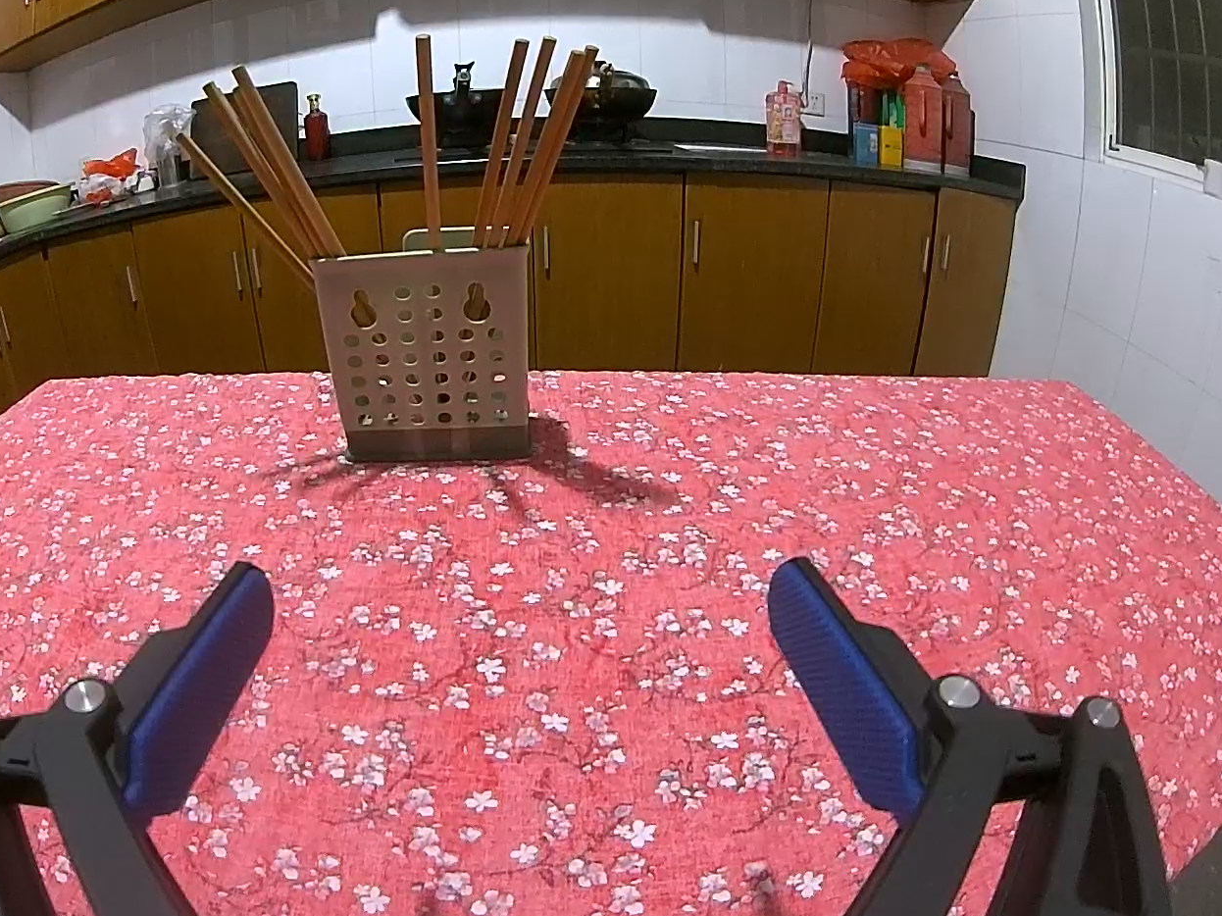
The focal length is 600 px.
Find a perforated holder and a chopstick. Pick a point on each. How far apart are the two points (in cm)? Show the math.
Perforated holder: at (424, 334), depth ≈ 36.9 cm
Chopstick: at (505, 127), depth ≈ 28.9 cm
Gap in the image plane ≈ 11.3 cm
Depth gap = 36.9 − 28.9 = 8.0 cm
Total distance = √(gap in the image plane² + depth gap²) = √(11.3² + 8.0²) = 13.8 cm
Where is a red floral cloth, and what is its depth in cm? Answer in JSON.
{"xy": [522, 711], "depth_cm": 22.6}
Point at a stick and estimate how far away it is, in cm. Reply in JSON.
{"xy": [505, 193], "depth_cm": 32.1}
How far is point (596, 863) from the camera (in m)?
0.162
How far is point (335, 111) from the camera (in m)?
1.825
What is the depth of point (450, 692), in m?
0.235
